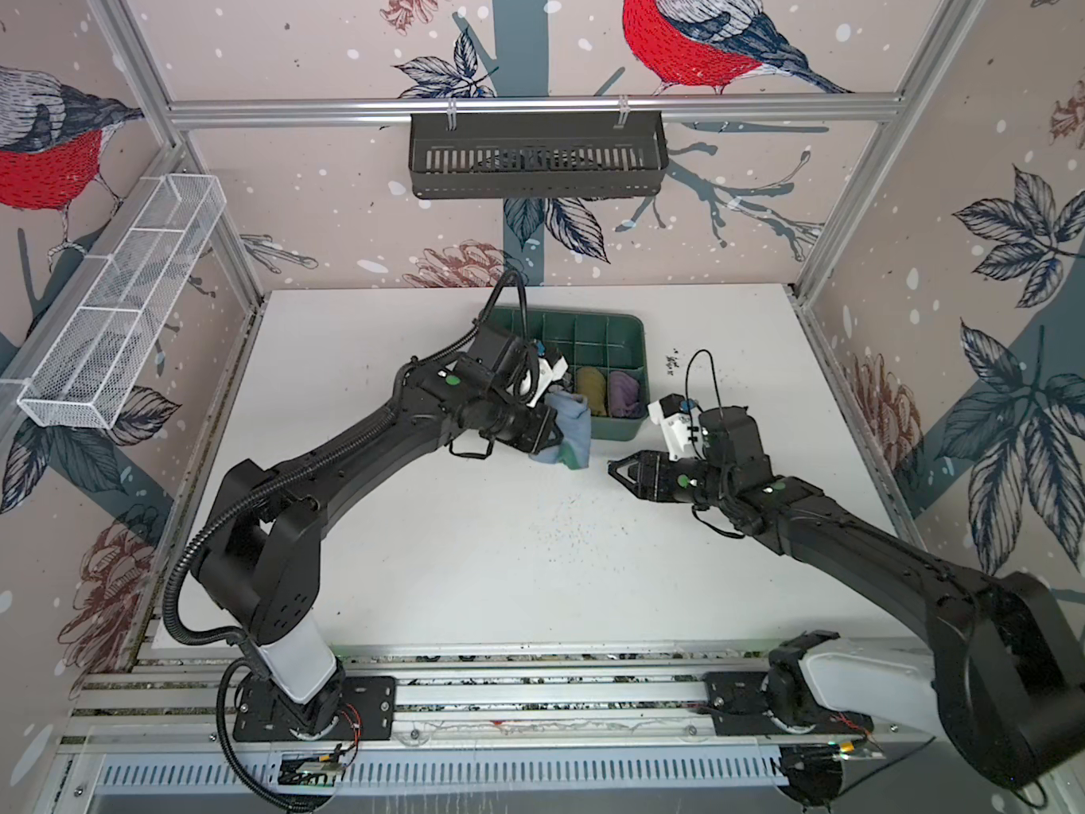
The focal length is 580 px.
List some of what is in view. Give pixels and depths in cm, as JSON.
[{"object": "aluminium frame back bar", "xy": [888, 113], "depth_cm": 93.6}, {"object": "black hanging wire basket", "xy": [484, 154], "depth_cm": 107.5}]
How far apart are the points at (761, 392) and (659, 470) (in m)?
0.423
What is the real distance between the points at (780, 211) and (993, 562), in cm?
66.2
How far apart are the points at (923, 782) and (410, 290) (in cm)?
110.3
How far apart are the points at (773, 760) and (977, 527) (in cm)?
43.4
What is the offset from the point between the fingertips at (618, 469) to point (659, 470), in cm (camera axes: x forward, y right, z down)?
-10.2, 3.2, -2.2
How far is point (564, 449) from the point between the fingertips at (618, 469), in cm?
11.0
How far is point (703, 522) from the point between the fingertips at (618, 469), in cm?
14.7
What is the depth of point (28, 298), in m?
0.701
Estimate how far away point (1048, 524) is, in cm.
70.1
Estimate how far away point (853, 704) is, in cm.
58.7
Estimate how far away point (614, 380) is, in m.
0.995
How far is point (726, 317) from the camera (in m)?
1.193
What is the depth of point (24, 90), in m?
0.695
